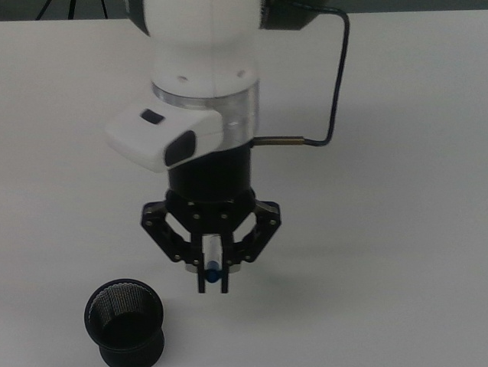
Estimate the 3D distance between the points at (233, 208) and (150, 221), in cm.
7.8
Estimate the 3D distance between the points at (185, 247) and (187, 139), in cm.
16.3
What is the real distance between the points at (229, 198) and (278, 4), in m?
0.165
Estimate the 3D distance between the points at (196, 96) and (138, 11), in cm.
9.3
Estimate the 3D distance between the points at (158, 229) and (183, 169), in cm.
8.3
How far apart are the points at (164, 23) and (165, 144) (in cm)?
8.6
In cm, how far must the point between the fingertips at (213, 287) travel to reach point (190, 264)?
4.7
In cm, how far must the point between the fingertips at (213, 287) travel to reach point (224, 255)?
5.5
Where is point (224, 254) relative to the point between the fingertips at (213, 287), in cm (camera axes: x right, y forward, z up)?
1.2, -4.3, 3.3
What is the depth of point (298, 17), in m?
0.588
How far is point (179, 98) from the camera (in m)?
0.524
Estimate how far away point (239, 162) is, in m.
0.573
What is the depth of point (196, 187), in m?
0.579
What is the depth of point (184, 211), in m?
0.624
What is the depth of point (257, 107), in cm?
55.3
